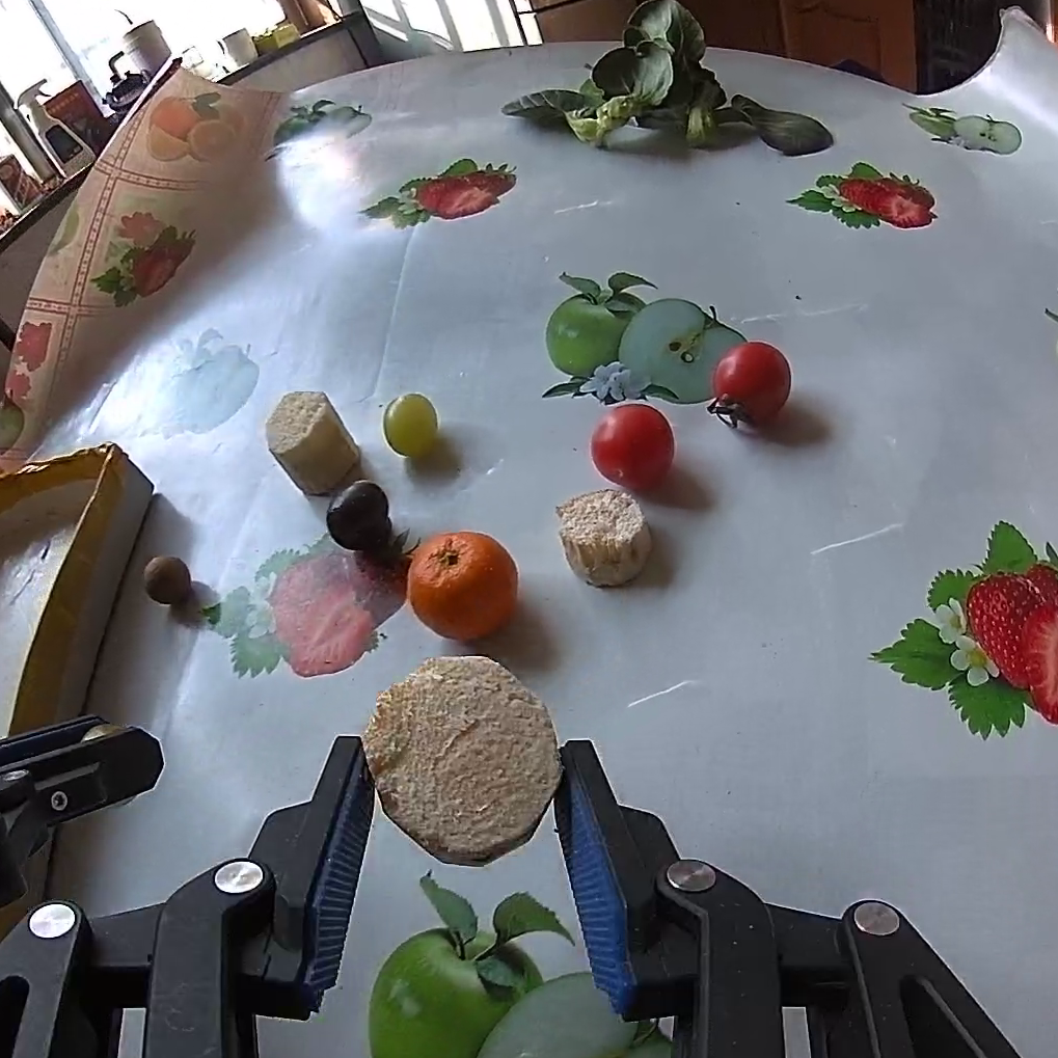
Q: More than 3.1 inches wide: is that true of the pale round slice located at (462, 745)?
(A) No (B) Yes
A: (A) No
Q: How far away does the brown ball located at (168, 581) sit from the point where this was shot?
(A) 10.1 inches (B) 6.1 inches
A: (A) 10.1 inches
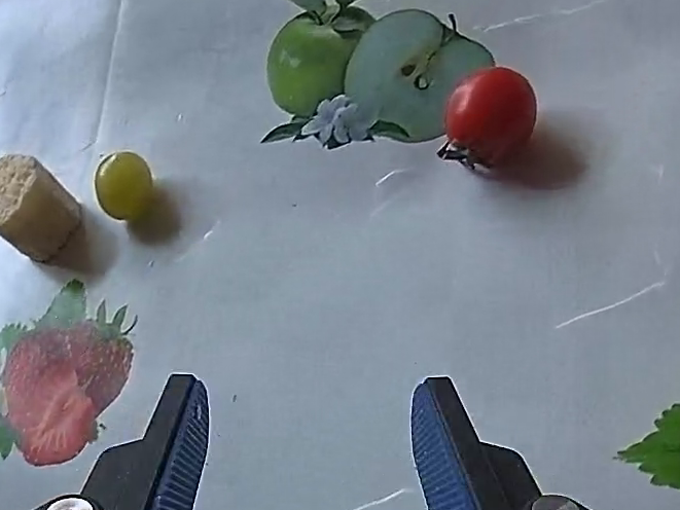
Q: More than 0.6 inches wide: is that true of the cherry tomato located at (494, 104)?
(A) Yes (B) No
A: (A) Yes
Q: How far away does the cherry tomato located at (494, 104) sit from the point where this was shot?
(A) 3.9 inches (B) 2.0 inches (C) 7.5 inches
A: (C) 7.5 inches
